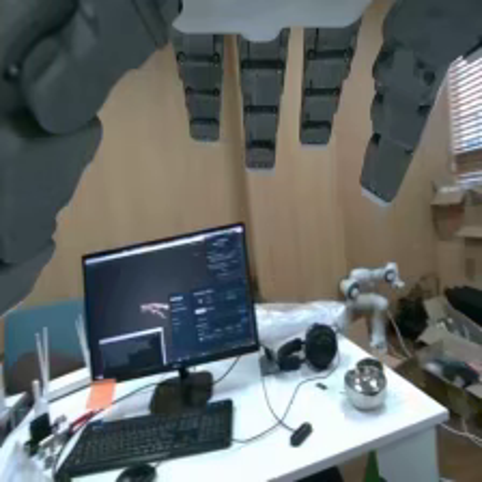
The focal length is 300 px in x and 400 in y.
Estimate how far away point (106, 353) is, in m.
0.943
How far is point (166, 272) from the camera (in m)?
0.974
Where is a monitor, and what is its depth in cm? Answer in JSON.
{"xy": [171, 304], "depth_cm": 96.6}
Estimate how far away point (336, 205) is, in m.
2.579
